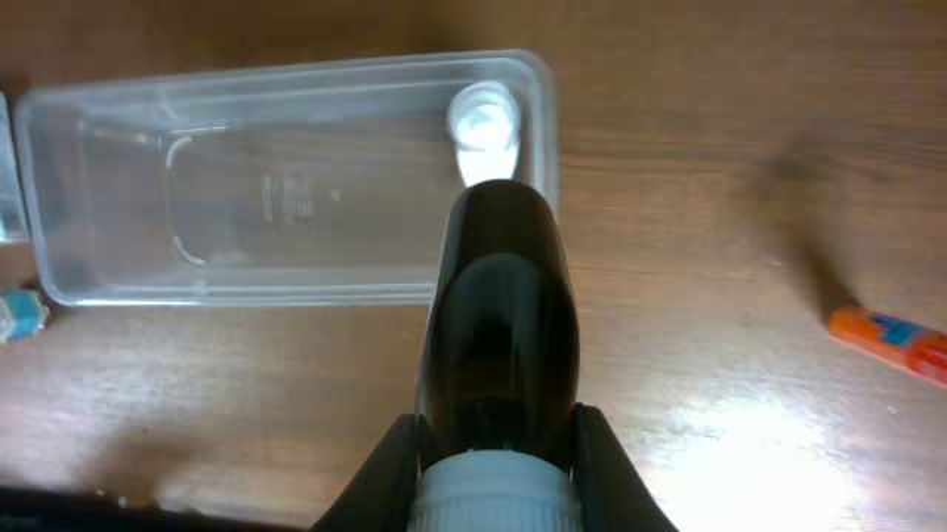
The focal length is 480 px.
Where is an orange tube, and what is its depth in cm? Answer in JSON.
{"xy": [903, 342], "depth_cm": 27.3}
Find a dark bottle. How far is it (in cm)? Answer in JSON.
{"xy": [497, 376], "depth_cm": 7.8}
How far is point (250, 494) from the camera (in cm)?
41.7
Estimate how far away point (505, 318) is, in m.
0.082
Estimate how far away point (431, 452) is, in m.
0.076
